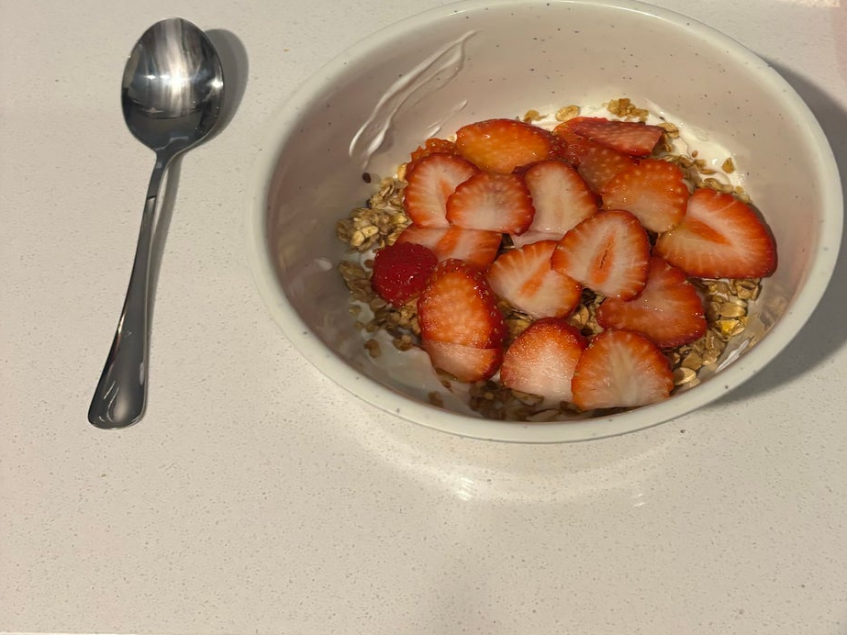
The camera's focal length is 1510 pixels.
From this vantage point, how far off is the surface at (412, 146) (centimeters)? Just the number.
=> 56.3
how far is it the ceramic bowl rim near (546, 428) to the metal spoon near (169, 128)
Report lengths in centimeters. Just the number.
=> 20.8
How far is the white bowl near (517, 82) from where the picture was taken (centimeters)? Just the number.
=> 55.8
please estimate depth for the metal spoon
Report lengths in centimeters. Just the number.
=> 57.5
distance from the white bowl near (517, 82) to the sliced strawberry near (718, 239) (centimeters)? Just the number.
=> 9.9
What's the distance to the sliced strawberry near (718, 239) from the camera position (centimeters)? Just the number.
=> 51.2
What is the distance between the camera and the surface at (688, 42) (centimeters)? Just the number.
=> 52.3
